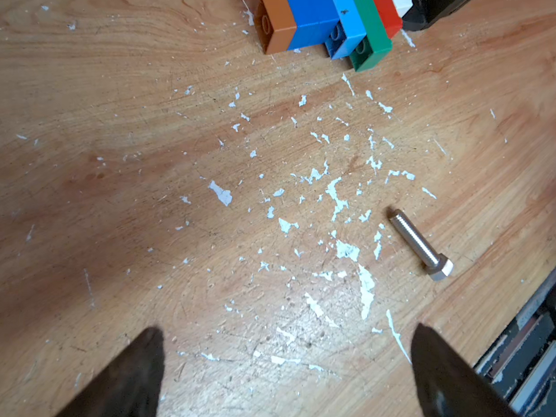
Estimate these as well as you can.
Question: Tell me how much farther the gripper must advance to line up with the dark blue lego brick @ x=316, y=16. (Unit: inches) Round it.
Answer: approx. 8in

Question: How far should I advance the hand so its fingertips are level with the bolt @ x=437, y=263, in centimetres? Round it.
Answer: approx. 14cm

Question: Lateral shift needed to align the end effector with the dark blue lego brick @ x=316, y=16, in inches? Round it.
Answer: 1in to the right

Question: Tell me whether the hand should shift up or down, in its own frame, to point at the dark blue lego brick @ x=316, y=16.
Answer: up

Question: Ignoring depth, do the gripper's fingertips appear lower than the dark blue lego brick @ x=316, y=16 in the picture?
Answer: yes

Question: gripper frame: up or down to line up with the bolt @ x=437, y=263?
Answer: down

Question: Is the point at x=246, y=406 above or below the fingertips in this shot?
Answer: below

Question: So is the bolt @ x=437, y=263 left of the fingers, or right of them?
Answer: right

